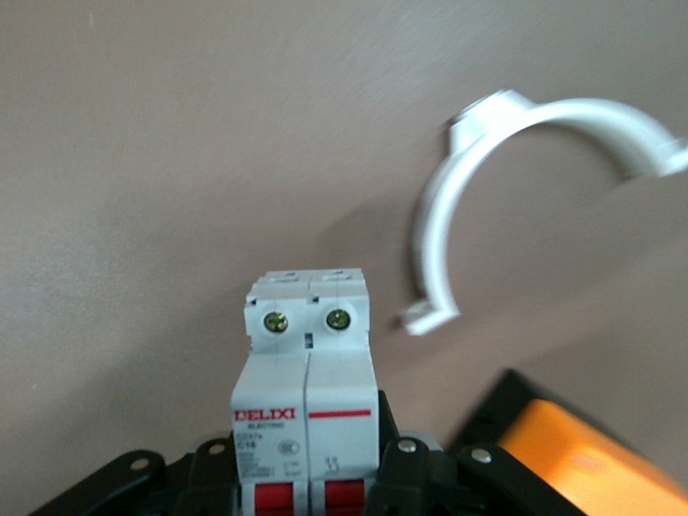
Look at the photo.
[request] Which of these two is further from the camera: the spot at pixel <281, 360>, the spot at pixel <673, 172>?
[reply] The spot at pixel <673, 172> sits farther back.
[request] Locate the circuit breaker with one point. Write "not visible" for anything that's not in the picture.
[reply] <309, 387>
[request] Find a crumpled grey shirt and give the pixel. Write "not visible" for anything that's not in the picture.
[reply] not visible
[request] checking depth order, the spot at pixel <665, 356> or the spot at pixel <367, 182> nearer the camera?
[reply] The spot at pixel <367, 182>, I think.
